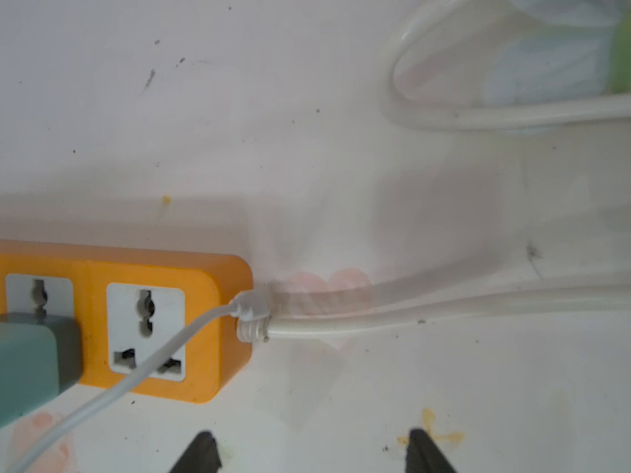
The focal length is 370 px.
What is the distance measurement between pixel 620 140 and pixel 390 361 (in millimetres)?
114

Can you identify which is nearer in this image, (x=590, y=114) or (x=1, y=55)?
(x=590, y=114)

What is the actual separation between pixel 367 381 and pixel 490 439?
0.172 ft

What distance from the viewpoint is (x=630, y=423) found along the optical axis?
14.1cm

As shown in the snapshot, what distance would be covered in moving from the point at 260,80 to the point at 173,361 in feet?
0.38

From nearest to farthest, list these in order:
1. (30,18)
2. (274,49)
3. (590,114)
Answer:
(590,114) → (274,49) → (30,18)

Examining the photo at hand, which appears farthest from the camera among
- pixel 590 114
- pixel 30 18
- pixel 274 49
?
pixel 30 18

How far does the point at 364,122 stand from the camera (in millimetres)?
151

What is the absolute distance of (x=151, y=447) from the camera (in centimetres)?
18.6

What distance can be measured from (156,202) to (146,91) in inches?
1.89

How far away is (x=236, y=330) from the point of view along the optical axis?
5.96 inches

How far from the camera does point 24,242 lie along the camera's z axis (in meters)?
0.18

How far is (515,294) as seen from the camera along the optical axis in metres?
0.14

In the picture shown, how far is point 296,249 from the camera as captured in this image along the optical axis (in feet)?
0.53

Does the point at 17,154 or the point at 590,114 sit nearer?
the point at 590,114

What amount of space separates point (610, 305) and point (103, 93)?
230 millimetres

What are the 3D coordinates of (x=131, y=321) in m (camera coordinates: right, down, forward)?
(-0.072, 0.031, 0.146)

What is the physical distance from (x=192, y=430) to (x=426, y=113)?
6.71 inches

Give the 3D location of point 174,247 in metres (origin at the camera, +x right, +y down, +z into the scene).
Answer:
(-0.066, 0.005, 0.174)

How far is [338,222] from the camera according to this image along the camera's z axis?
0.16 meters

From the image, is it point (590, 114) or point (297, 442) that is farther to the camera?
point (297, 442)

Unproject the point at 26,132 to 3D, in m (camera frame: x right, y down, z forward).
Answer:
(-0.146, -0.049, 0.186)

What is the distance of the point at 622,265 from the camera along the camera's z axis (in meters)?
0.14
